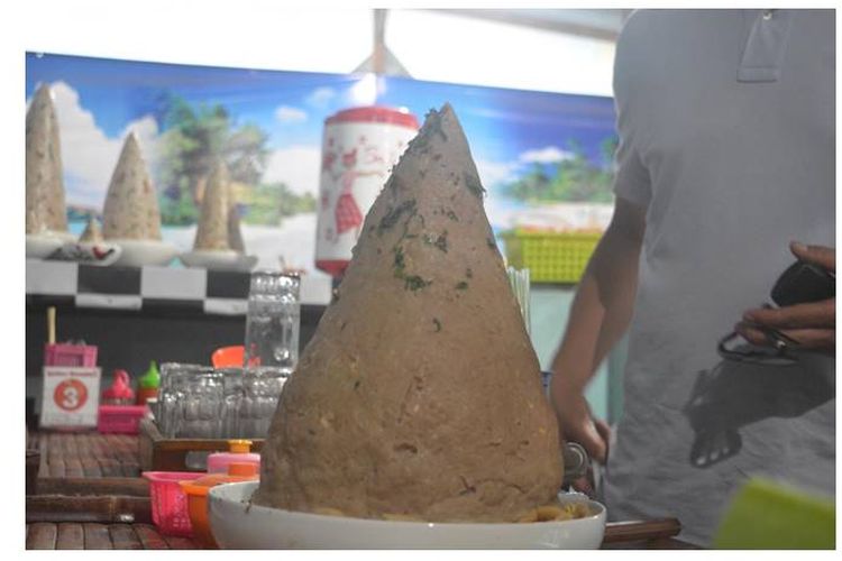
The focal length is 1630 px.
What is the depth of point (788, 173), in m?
1.671
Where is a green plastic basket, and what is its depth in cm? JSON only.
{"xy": [550, 254], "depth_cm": 311.9}
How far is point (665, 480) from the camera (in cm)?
172.3
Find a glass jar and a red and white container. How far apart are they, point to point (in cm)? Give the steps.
Glass jar: pixel (273, 321), depth ≈ 211.0 cm
Red and white container: pixel (356, 174), depth ≈ 254.4 cm
Gap in the image plane ≈ 23.7 cm
Depth gap = 254.4 − 211.0 = 43.4 cm
Straight-line distance = √(gap in the image plane² + depth gap²) = √(23.7² + 43.4²) = 49.4 cm
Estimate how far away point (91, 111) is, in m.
2.911
